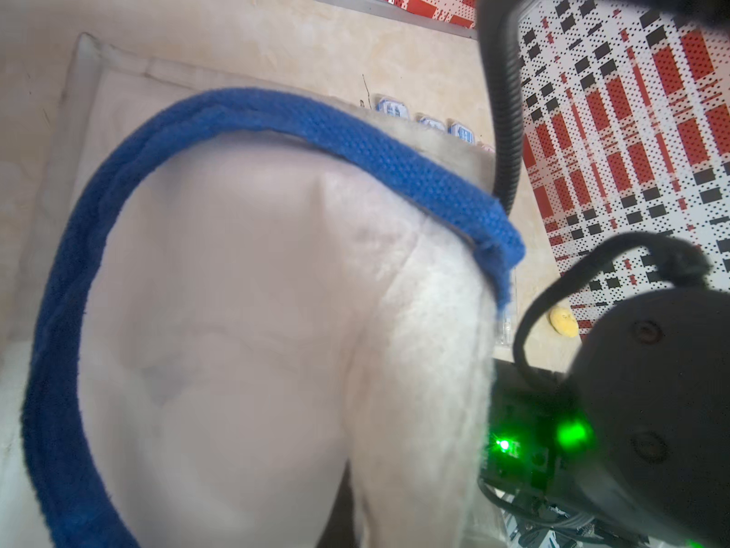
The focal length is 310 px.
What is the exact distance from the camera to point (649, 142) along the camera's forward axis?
0.530 meters

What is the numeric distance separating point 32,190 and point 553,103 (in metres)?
0.813

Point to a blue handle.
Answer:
(312,129)

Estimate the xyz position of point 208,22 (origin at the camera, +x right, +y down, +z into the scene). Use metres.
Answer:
(-0.176, -0.266, 0.347)

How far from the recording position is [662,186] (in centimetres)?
53.2

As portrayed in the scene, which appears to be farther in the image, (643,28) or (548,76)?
(548,76)

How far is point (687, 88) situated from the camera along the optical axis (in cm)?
47.6

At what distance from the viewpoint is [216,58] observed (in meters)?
0.343

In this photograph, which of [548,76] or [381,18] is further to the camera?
[548,76]

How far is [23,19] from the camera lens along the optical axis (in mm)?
265

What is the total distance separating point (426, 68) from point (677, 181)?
47.4 cm

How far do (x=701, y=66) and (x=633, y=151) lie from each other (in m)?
0.133

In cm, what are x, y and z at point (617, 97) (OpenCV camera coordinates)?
(46.6, -30.6, 54.9)

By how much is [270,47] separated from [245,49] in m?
0.033

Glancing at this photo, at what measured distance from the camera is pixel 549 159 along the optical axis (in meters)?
0.666

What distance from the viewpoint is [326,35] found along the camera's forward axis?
16.96 inches

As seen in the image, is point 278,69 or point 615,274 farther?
point 615,274

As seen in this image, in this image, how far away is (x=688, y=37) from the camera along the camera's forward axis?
1.513ft
